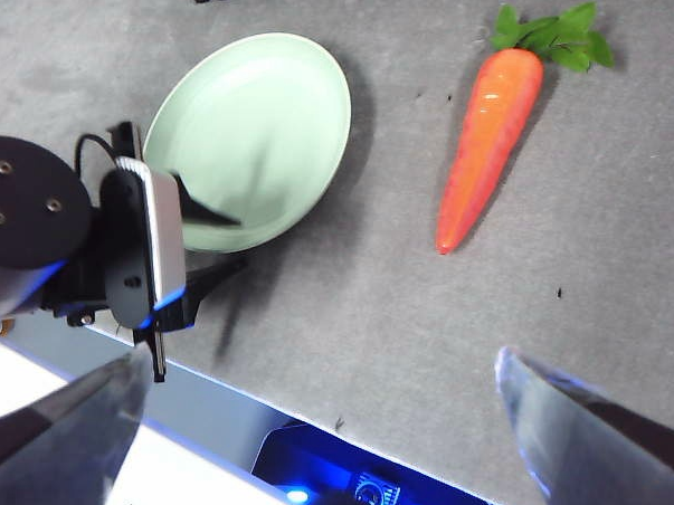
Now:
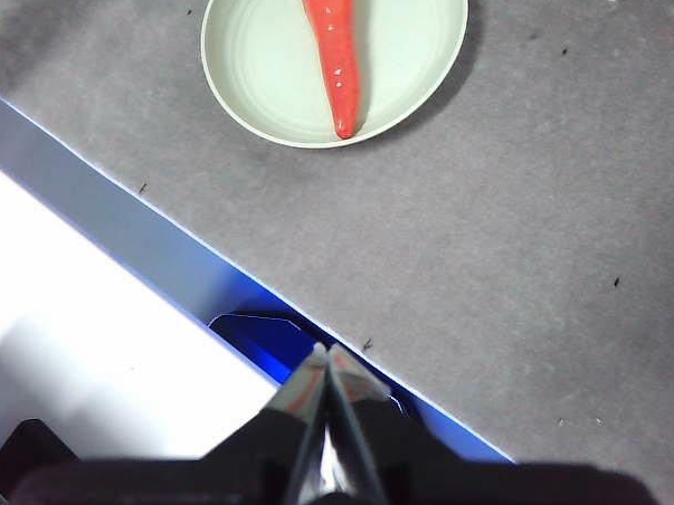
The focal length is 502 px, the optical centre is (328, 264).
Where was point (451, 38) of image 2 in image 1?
[343, 120]
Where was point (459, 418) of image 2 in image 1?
[445, 478]
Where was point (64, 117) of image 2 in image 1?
hidden
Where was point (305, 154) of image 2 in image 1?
[248, 256]
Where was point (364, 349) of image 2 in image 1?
[337, 428]
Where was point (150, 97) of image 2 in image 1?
hidden
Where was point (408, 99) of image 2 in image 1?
[322, 182]
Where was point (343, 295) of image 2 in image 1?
[307, 379]
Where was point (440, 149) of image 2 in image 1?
[363, 216]
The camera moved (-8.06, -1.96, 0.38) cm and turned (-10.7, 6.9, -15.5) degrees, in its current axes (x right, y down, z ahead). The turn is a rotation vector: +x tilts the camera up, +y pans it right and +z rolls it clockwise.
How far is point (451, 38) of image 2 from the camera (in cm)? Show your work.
In image 1: (343, 120)
Lens distortion: small
Without the rotation = (343, 120) rotated by (10.7, -6.9, 15.5) degrees = (336, 15)
Parallax in x = 336 − 451 = -115 px
Pixels from centre = 336 − 328 = 8 px
Depth = (focal length × move right − pixels from centre × move ahead) ÷ parallax = (502 × (-8.06) − 8 × 0.38) ÷ (-115) = (-4046.12 − 3.04) ÷ (-115) = -4049.16 ÷ (-115) = 35.2 cm
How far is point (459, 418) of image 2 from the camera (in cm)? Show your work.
In image 1: (445, 478)
Lens distortion: small
Without the rotation = (445, 478) rotated by (10.7, -6.9, 15.5) degrees = (334, 387)
Parallax in x = 334 − 459 = -125 px
Pixels from centre = 334 − 328 = 6 px
Depth = (focal length × move right − pixels from centre × move ahead) ÷ parallax = (502 × (-8.06) − 6 × 0.38) ÷ (-125) = (-4046.12 − 2.28) ÷ (-125) = -4048.4 ÷ (-125) = 32.4 cm
